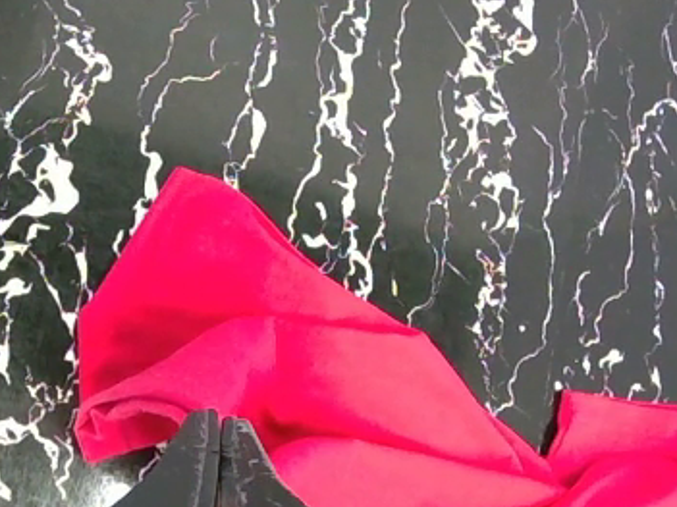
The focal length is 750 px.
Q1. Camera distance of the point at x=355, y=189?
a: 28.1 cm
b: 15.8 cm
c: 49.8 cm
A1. c

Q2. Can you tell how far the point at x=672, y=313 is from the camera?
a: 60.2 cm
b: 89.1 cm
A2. a

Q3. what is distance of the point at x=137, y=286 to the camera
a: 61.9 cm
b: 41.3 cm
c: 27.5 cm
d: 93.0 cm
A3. b

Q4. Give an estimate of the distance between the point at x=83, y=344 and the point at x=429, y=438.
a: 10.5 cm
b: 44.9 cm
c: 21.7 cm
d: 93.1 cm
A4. c

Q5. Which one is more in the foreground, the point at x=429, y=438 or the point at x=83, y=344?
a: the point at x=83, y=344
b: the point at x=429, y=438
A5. a

